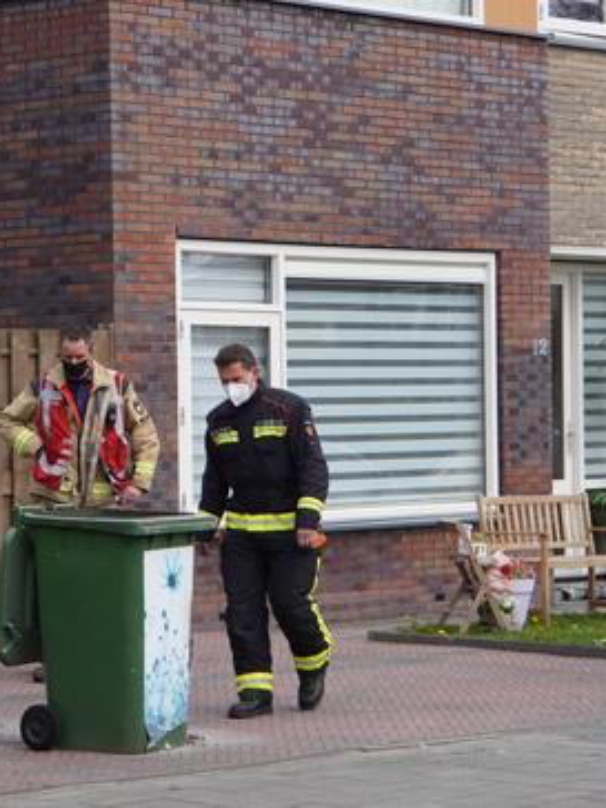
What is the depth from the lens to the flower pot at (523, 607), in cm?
1625.0
